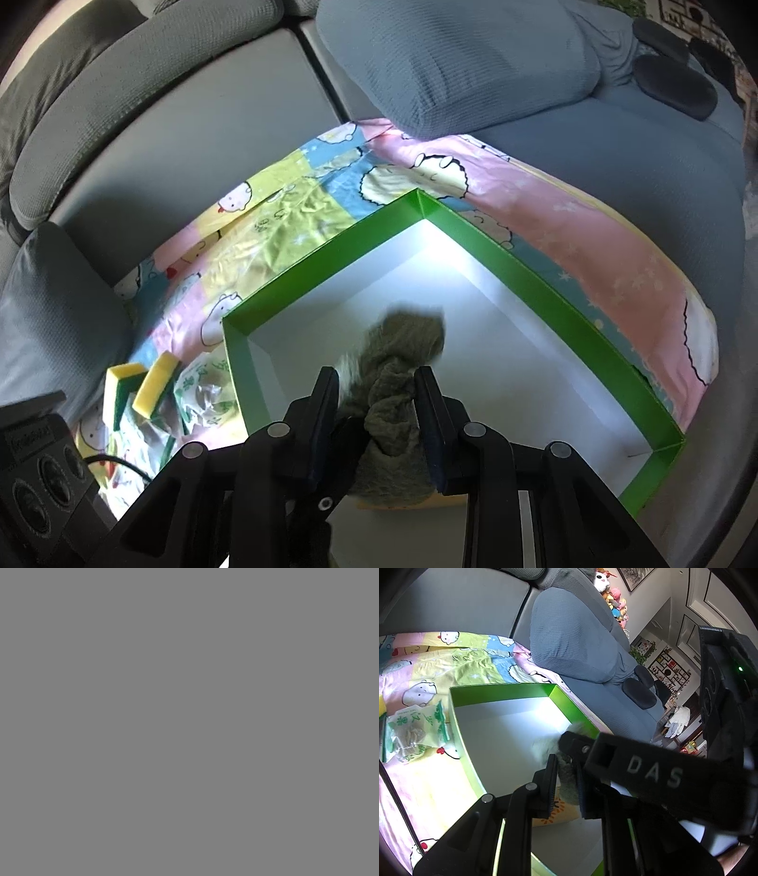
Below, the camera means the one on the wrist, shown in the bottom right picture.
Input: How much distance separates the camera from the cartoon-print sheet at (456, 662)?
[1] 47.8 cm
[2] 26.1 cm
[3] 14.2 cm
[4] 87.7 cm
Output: 2
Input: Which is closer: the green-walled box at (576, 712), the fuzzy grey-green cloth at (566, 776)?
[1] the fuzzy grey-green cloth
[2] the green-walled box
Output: 1
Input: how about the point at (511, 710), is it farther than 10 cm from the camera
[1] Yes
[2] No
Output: 1
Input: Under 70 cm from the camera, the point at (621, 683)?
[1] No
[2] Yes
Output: 1
